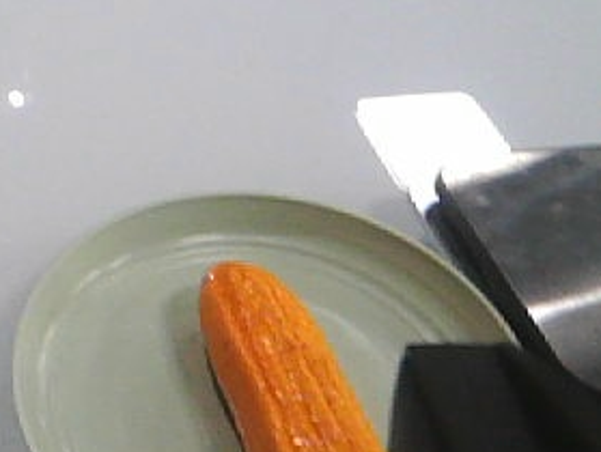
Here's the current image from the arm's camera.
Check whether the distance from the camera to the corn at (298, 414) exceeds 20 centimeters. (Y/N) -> Y
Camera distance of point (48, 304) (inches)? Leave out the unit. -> 16.1
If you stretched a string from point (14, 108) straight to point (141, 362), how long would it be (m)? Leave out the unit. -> 0.184
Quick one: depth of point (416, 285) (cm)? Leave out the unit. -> 46.3
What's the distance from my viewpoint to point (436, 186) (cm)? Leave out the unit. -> 49.2
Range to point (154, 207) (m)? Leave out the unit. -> 0.453
